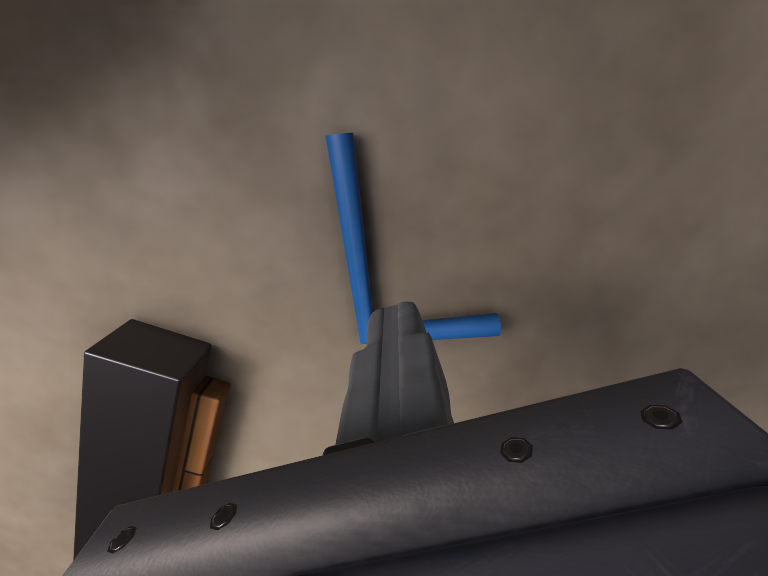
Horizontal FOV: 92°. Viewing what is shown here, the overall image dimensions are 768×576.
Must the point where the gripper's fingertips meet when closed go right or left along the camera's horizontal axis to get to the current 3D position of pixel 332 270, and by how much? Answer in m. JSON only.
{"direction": "left", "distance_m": 0.041}

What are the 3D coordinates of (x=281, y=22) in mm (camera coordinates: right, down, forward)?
(-54, -141, 195)

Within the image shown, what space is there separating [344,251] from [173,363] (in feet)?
0.44

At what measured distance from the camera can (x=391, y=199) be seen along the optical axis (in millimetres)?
229

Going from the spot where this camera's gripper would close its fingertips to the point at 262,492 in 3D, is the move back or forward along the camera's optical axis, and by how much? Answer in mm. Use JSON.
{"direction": "back", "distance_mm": 90}

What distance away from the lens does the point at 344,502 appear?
0.06m

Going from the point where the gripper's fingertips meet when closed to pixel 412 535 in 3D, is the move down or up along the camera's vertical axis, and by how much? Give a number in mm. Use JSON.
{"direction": "down", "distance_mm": 17}

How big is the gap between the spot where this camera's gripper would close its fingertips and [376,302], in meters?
0.10

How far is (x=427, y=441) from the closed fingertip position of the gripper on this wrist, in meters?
0.09

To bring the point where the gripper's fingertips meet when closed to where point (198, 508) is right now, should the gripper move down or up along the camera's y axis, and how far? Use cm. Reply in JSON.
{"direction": "down", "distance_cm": 2.4}

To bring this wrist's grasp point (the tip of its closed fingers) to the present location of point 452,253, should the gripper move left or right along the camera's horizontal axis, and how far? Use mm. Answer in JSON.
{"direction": "right", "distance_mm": 39}

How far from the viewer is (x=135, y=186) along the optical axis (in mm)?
231

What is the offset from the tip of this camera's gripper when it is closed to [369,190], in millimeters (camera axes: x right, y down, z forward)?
(-15, -76, 73)

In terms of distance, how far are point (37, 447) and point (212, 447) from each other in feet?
0.53

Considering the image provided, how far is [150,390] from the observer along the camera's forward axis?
235mm

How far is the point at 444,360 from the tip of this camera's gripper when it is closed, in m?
0.13

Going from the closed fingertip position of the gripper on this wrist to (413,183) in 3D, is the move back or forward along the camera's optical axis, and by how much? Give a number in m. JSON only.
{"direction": "forward", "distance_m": 0.070}

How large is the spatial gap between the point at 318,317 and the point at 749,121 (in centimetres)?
28.2

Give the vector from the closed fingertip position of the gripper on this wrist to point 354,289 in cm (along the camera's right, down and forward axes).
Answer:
(-2.5, -1.5, 8.2)

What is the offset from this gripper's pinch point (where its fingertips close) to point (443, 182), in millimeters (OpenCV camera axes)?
(30, -80, 70)
